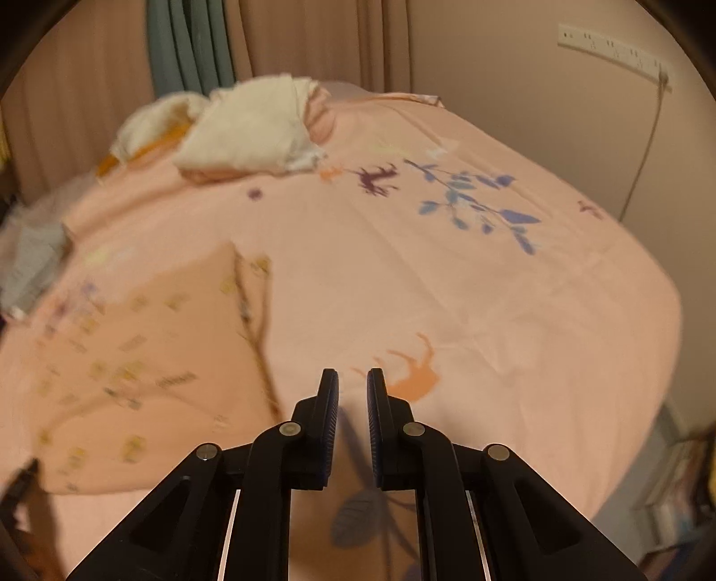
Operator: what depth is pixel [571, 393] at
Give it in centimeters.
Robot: About 15.2 cm.
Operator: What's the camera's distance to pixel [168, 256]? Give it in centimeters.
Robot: The depth is 30.3 cm.
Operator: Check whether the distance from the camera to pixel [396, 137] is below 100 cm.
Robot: Yes
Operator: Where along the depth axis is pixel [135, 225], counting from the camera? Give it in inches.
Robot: About 15.3 in.
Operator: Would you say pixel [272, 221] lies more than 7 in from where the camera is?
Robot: Yes
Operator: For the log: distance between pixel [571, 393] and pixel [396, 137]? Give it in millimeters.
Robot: Straight line: 523 mm.
